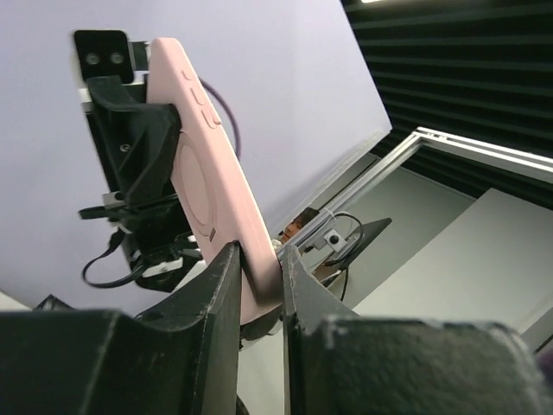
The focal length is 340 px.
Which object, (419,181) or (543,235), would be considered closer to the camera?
(543,235)

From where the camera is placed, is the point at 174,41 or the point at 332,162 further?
the point at 332,162

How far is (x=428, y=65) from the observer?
2.41 metres

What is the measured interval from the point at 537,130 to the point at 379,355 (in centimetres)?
262.9

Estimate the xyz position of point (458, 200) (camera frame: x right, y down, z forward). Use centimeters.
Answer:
(163.4, -10.0, 300.2)

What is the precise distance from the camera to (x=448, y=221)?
2890 millimetres

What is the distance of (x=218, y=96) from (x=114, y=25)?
0.23m

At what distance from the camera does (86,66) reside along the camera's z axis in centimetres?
26.2

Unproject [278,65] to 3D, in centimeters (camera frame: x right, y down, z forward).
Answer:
(0.9, -32.8, 76.0)

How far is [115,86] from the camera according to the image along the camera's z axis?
0.777 ft

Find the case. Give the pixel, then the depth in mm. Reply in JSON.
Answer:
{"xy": [206, 169], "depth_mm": 154}

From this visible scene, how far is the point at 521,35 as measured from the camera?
170.4cm

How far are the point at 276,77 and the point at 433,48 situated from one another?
1.99m

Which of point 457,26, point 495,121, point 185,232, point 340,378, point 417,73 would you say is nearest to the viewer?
point 340,378

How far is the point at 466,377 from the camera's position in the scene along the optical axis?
0.101 ft

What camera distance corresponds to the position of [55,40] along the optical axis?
566 mm

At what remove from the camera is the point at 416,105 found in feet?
9.41

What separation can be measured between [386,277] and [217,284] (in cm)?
291.6
